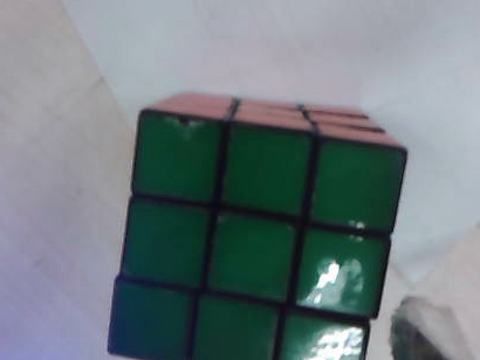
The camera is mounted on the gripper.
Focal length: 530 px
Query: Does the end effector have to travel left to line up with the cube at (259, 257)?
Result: No.
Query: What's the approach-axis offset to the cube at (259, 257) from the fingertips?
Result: Roughly 0.023 metres ahead of the tips.
